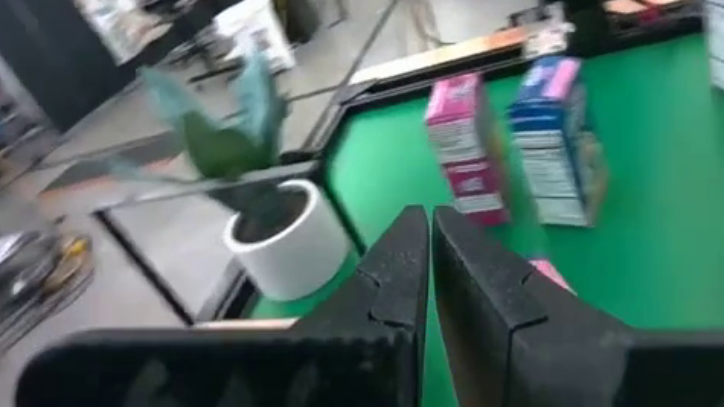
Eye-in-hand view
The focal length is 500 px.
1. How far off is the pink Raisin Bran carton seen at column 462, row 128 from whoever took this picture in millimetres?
I'd estimate 395 millimeters.
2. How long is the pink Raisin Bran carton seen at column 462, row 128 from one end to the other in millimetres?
Around 137 millimeters long.
